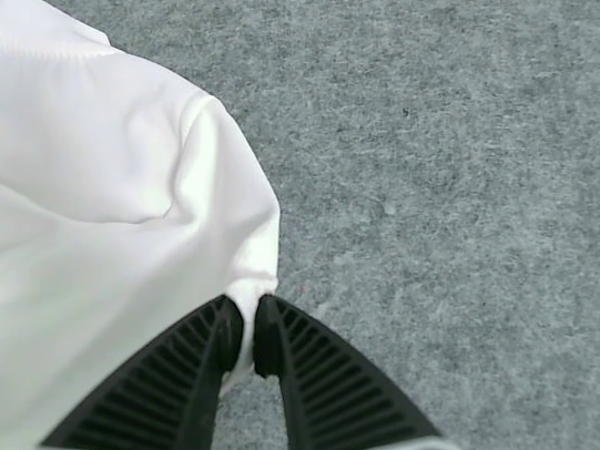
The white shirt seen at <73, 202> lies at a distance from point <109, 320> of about 4.3 cm.
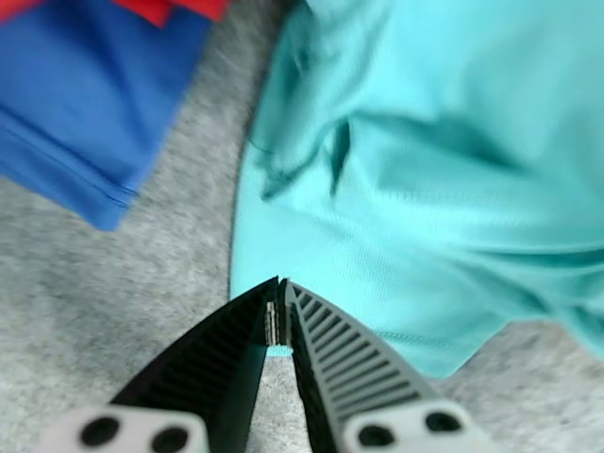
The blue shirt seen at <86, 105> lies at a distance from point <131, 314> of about 9.3 cm.
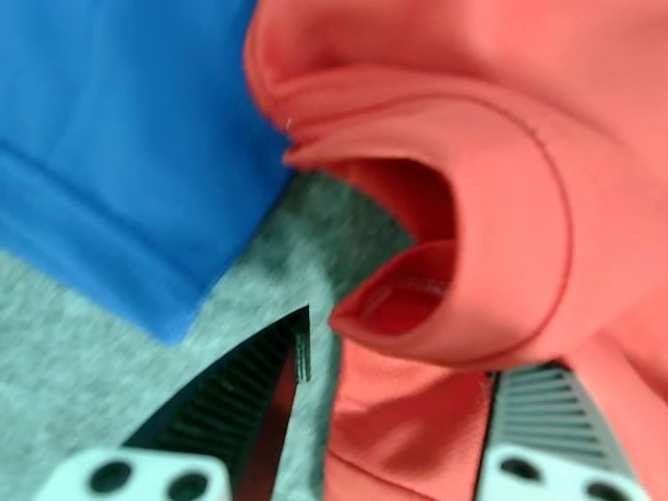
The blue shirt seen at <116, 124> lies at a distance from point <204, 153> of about 2.3 cm.
